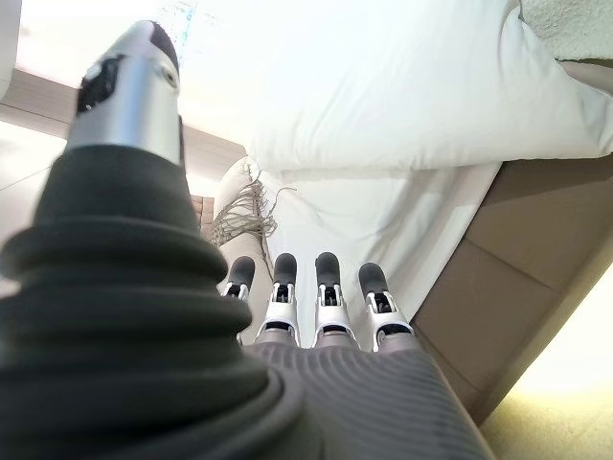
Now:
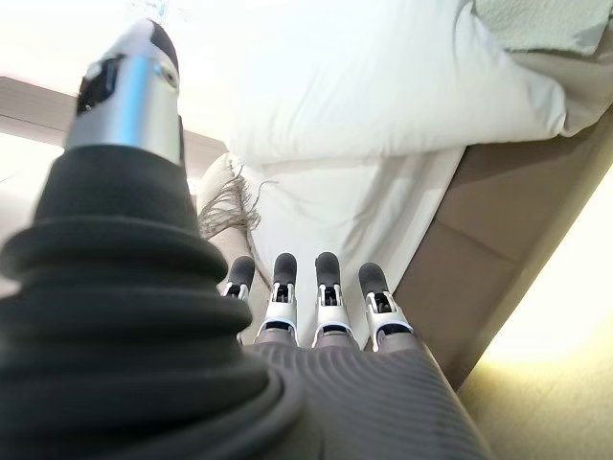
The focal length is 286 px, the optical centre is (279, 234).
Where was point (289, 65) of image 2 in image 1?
[315, 71]
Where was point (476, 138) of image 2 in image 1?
[519, 153]
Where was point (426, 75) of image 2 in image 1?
[466, 83]
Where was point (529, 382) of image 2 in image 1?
[560, 420]
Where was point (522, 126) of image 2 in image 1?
[572, 143]
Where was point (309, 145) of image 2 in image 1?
[332, 153]
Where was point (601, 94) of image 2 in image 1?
out of view
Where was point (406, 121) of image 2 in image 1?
[441, 132]
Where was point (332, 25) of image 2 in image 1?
[363, 29]
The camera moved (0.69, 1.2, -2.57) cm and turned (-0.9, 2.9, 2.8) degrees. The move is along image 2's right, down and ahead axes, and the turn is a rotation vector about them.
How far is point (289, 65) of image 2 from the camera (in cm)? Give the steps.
In image 1: (315, 71)
Lens distortion: small
With the camera's turn undone = (315, 71) rotated by (0.9, -2.9, -2.8) degrees = (293, 65)
Parallax in x = 293 - 289 = 4 px, too small to triangulate
Depth by eye: about 65.7 cm
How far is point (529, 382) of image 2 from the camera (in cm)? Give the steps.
In image 1: (560, 420)
Lens distortion: too large to triangulate
Depth by eye: about 57.2 cm
